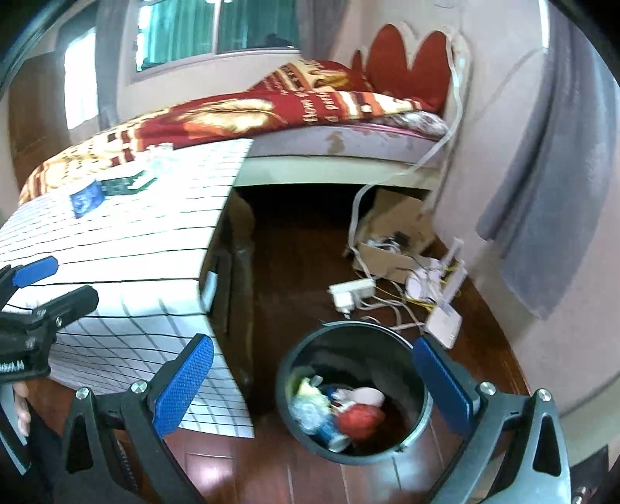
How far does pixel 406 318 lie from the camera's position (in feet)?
2.271

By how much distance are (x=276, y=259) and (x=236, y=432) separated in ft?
1.939

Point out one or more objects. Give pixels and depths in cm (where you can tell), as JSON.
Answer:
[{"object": "grey curtain", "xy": [550, 186]}, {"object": "wooden floor", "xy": [295, 264], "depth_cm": 84.7}, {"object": "cardboard box", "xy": [391, 240], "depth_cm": 91.2}, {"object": "bed", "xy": [310, 120], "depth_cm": 59.2}, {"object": "bin", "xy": [421, 419], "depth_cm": 27.1}]

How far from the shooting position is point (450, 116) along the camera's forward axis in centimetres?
63.3

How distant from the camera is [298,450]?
41.8 cm

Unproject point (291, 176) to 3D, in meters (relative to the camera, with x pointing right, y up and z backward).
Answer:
(-0.065, 0.295, -0.729)

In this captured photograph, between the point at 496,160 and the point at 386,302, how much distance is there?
0.608 m

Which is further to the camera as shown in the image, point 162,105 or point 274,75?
point 162,105

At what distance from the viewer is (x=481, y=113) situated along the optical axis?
52.7 cm

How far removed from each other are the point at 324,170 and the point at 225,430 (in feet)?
2.592

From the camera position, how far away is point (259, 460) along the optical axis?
392 millimetres

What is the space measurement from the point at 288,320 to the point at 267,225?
1.618 feet

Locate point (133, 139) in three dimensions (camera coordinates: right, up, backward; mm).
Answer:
(-550, 397, -501)

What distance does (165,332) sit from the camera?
8.26 inches

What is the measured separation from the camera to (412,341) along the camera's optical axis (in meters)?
0.637

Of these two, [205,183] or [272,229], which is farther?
[272,229]

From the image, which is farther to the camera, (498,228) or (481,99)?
(481,99)

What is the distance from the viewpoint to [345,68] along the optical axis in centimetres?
111.7
